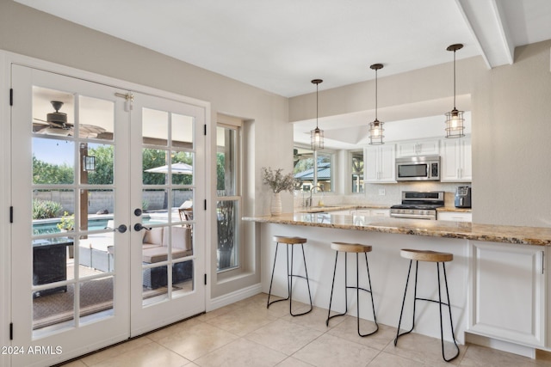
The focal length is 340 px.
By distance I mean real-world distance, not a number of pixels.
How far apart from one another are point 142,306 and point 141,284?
19 cm

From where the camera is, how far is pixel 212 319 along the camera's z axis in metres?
3.26

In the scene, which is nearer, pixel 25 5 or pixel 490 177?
pixel 25 5

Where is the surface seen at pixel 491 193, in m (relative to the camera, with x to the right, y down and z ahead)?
(1.91, 0.09, 3.00)

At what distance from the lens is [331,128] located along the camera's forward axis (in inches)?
191

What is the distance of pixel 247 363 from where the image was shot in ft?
7.97

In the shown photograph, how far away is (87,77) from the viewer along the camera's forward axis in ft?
8.37

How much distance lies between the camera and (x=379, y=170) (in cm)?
642

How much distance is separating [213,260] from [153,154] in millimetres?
1263

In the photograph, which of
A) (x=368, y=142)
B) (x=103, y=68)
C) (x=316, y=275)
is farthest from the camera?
(x=368, y=142)

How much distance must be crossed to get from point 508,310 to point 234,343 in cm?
209

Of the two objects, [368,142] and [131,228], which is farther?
[368,142]

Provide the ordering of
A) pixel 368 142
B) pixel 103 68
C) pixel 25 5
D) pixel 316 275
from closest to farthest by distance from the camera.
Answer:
pixel 25 5
pixel 103 68
pixel 316 275
pixel 368 142

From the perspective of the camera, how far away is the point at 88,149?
8.44ft

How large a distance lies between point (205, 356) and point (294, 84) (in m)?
2.89

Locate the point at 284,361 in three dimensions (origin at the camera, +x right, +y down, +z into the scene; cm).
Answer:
(7, 129, 246)

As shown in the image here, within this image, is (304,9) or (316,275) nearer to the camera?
(304,9)

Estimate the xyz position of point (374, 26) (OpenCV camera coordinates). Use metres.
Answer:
(0.73, -1.17, 2.51)

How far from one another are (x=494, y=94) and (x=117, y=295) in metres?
3.64

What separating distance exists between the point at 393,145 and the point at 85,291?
17.5ft

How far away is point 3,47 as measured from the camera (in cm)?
216

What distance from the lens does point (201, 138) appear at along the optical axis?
11.0ft

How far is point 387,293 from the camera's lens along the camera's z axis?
3115mm
